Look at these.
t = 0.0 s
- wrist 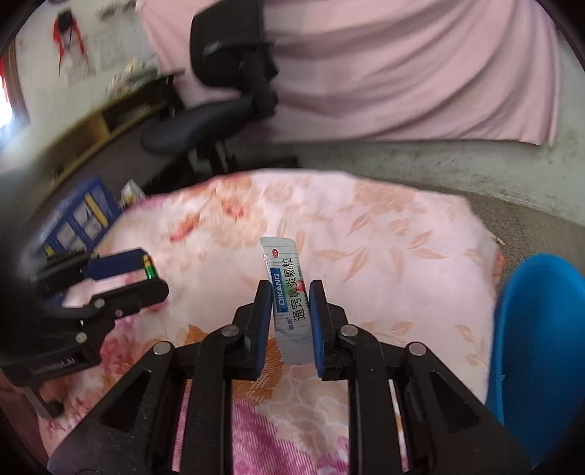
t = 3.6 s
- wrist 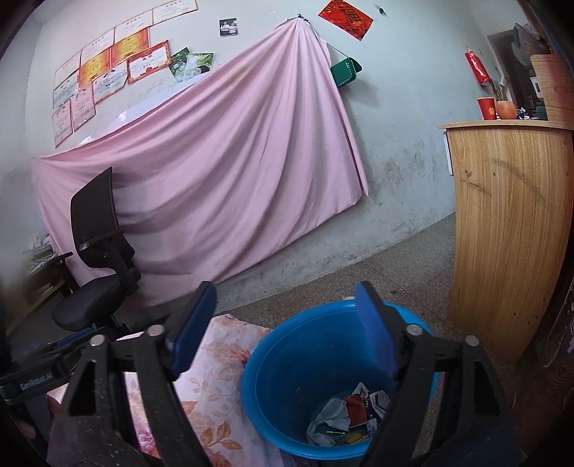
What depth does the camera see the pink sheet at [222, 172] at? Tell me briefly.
100.0 cm.
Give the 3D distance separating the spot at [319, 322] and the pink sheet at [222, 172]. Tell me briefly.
roughly 84.5 cm
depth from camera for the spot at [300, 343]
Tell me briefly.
It's 35.4 cm away.
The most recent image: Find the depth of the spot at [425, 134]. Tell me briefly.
Around 120.3 cm.
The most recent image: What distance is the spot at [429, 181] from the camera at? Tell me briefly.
About 129.1 cm.
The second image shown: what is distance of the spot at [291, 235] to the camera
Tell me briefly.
111.0 cm from the camera.
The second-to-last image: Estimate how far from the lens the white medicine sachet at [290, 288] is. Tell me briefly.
Depth: 12.2 cm.
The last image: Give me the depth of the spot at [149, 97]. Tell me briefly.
Around 86.2 cm.
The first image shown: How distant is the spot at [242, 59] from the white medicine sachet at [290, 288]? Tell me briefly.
Roughly 61.8 cm in a straight line.
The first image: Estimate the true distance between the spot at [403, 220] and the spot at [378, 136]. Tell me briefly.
It comes to 79.0 cm.
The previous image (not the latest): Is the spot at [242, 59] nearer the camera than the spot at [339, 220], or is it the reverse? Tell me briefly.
the spot at [339, 220]
